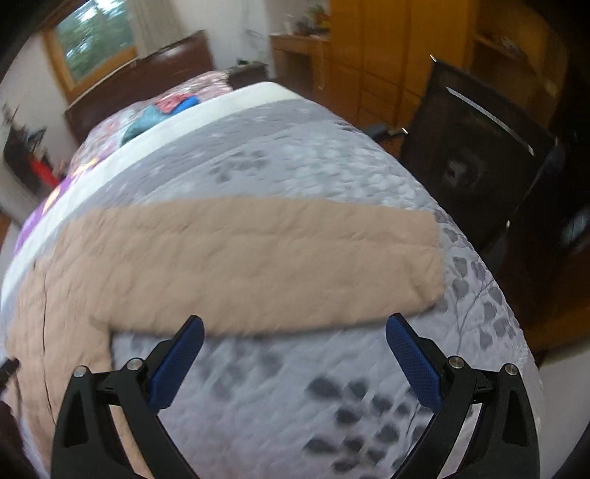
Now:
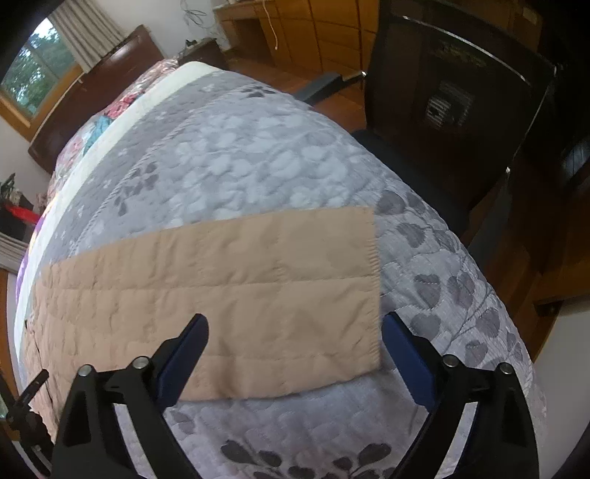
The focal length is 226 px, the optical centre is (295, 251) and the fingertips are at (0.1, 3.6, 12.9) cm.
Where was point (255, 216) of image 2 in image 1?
[363, 205]
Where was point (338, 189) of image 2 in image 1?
[410, 203]
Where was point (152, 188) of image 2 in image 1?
[262, 169]
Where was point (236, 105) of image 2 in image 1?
[334, 132]
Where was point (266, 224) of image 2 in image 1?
[371, 210]
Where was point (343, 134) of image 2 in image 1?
[409, 172]
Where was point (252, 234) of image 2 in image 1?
[364, 213]
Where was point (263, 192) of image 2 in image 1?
[364, 193]
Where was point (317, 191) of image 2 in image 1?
[399, 200]
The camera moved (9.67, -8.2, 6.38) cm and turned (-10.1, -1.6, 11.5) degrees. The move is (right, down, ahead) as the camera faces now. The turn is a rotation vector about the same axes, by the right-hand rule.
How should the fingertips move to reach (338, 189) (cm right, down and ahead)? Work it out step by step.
Same point in image 1: (410, 203)
Lens distortion: too large to triangulate
Depth by eye: about 16.3 cm
Right of the camera: about 3.2 cm
Down from the camera: about -4.6 cm
From the fingertips = (right, down, depth) - fingertips = (3.2, -4.6, 16.3) - (0.1, 3.6, 12.9) = (3.1, -8.2, 3.4) cm
If I closed now, would that point be between the fingertips? no
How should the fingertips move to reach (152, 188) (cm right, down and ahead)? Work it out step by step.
Same point in image 1: (262, 169)
Lens distortion: too large to triangulate
Depth by eye: about 20.9 cm
Right of the camera: about -16.0 cm
Down from the camera: about -7.0 cm
From the fingertips = (right, down, depth) - fingertips = (-16.0, -7.0, 20.9) - (0.1, 3.6, 12.9) = (-16.1, -10.6, 8.0) cm
If I closed now, would that point be between the fingertips? no
